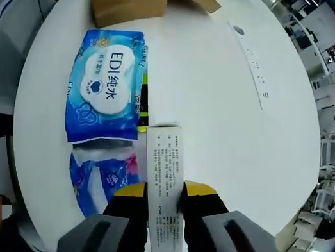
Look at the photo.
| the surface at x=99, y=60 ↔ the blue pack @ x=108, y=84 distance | 4.5 centimetres. |
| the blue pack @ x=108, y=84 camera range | 16.4 centimetres. |
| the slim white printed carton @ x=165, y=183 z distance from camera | 9.3 centimetres. |
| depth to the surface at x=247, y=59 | 27.0 centimetres. |
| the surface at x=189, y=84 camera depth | 22.5 centimetres. |
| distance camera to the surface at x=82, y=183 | 12.6 centimetres. |
